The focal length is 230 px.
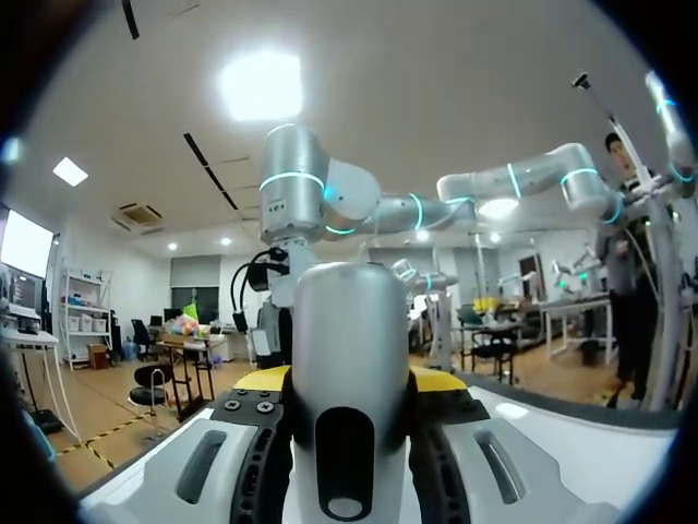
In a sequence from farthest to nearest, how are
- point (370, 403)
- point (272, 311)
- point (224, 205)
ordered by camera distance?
1. point (224, 205)
2. point (272, 311)
3. point (370, 403)

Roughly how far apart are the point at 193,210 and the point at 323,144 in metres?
2.343

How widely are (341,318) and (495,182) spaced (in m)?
0.588

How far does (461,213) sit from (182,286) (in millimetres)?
5811

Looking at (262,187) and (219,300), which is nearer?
(262,187)

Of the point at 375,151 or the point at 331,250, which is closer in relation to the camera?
the point at 375,151

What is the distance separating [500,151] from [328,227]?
2878mm

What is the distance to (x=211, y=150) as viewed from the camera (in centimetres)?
184.2

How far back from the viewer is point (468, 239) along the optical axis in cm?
502.4

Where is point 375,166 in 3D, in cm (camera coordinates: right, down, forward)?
(25.9, -126.6, 261.5)

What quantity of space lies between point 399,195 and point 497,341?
7.464 feet

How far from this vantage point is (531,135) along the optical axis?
1745 mm

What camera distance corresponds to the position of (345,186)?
35.1 centimetres

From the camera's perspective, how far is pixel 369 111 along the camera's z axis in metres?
1.748

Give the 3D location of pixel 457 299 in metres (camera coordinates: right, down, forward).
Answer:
(2.490, 0.709, 5.179)

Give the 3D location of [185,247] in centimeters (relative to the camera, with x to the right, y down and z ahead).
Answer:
(-377.9, -51.8, 417.0)

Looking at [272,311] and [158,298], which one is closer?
[272,311]

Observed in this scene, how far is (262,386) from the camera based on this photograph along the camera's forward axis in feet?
0.258

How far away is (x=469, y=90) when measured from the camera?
1380mm

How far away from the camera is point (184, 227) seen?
11.035 ft

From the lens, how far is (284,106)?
4.906ft

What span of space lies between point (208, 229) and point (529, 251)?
22.787 feet

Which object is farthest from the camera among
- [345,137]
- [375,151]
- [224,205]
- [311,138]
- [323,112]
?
[224,205]
